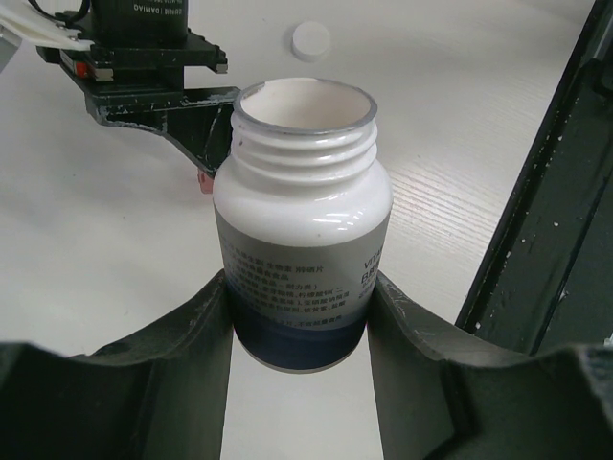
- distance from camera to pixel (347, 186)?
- approximately 0.094 m
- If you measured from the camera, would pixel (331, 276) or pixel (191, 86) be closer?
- pixel (331, 276)
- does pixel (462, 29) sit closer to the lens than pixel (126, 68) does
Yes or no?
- no
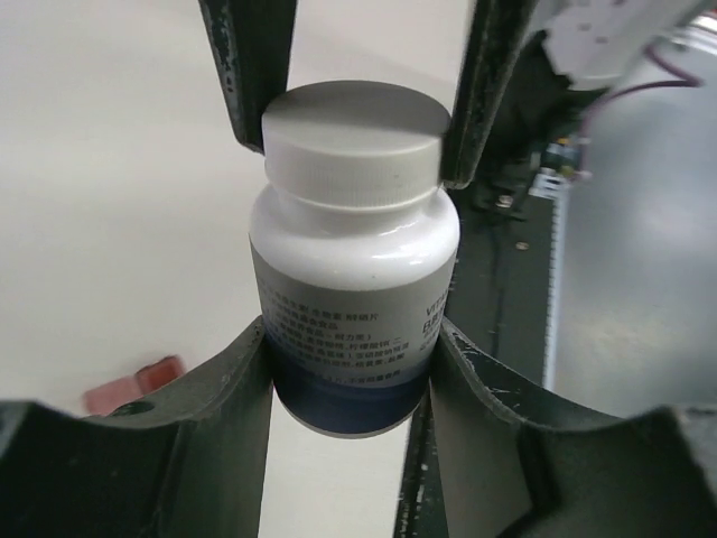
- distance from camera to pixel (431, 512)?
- approximately 0.409 m
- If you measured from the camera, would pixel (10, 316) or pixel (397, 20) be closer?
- pixel (10, 316)
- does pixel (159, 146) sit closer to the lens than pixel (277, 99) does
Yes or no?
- no
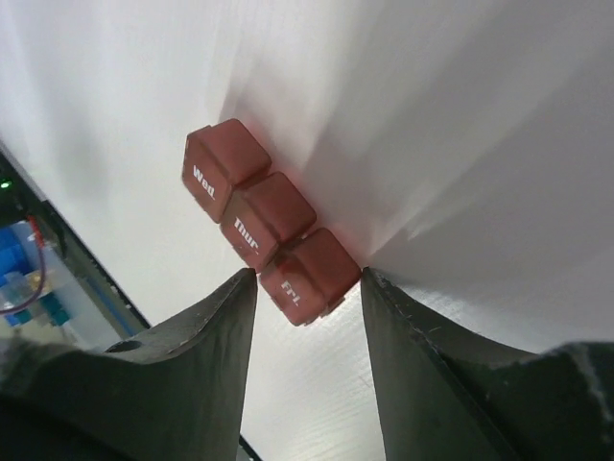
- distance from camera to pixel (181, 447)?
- approximately 0.072 m
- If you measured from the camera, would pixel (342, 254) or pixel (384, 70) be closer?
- pixel (384, 70)
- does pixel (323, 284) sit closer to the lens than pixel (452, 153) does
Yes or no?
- no
